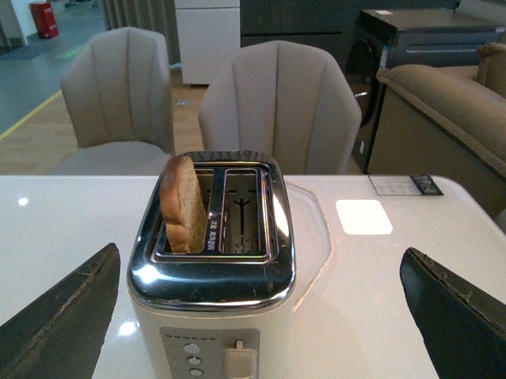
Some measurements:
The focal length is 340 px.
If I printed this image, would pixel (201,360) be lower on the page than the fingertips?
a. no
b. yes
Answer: b
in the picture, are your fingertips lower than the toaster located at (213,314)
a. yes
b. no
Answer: b
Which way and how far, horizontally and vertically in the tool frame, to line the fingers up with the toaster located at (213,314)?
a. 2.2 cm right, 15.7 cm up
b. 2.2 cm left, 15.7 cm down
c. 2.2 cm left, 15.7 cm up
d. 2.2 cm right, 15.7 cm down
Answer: b
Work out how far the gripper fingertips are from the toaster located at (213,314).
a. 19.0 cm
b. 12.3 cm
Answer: a
